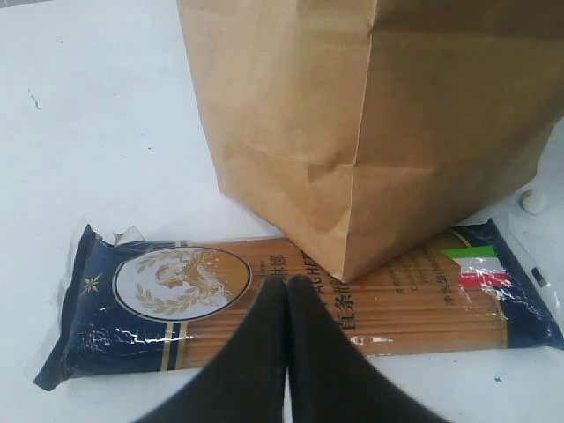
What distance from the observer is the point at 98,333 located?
0.744 feet

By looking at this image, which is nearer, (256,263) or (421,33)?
(421,33)

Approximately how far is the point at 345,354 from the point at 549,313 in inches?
9.69

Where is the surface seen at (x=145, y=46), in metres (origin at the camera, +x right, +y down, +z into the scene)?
(-0.162, -0.175, 0.526)

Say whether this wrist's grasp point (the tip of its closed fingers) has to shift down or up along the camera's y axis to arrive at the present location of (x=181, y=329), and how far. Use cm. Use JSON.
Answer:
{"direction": "down", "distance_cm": 4.1}

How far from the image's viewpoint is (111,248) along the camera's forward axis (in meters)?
0.27

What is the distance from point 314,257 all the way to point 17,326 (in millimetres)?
175

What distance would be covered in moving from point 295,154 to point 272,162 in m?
0.02

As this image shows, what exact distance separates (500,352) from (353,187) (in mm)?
134

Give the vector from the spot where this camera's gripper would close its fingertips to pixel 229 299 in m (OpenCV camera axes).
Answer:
(-0.030, 0.028, 0.123)

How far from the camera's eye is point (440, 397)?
0.23m

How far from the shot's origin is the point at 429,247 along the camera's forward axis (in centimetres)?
28.4

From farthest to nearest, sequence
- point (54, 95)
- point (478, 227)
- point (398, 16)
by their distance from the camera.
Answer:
1. point (54, 95)
2. point (478, 227)
3. point (398, 16)

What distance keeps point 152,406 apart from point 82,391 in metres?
0.04

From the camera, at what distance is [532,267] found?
29.8 centimetres

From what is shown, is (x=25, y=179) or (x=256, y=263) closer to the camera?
(x=256, y=263)

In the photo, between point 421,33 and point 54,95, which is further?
point 54,95

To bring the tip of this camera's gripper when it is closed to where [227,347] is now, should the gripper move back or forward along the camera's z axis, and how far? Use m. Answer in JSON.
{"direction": "back", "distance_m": 0.039}

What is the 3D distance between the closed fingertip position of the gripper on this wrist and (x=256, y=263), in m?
0.15

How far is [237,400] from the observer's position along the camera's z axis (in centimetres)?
6.4

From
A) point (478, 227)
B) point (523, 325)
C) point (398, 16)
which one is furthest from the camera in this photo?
point (478, 227)

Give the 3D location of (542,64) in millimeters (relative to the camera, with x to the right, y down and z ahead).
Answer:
(142, -69, 238)

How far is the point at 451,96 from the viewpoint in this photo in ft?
0.73

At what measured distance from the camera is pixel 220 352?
7.9cm

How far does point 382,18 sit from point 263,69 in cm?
6.5

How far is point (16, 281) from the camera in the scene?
0.896 feet

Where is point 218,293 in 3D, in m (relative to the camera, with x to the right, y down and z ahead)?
(-0.035, 0.058, 0.244)
